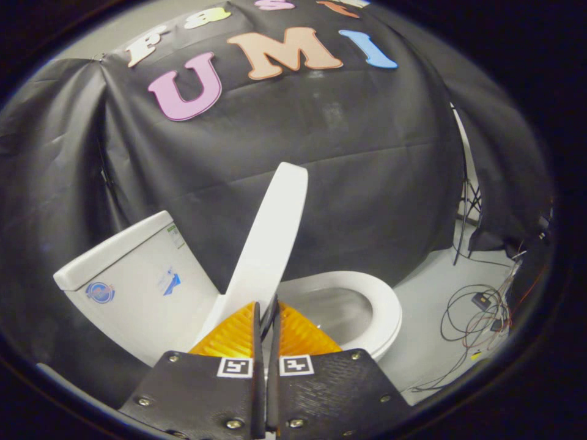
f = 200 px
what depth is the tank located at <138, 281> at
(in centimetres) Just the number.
14.3
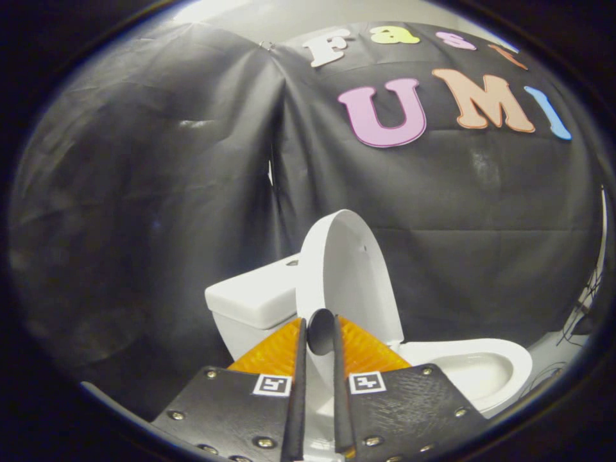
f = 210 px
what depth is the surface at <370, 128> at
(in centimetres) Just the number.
35.7
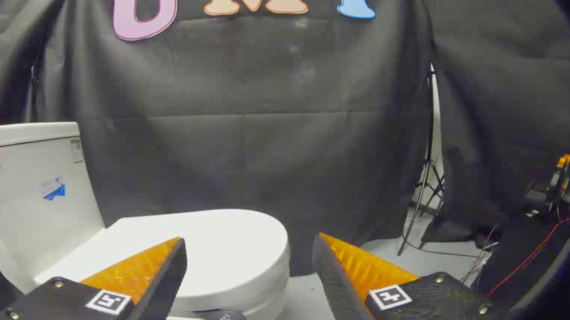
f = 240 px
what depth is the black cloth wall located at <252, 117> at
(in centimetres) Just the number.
88.2
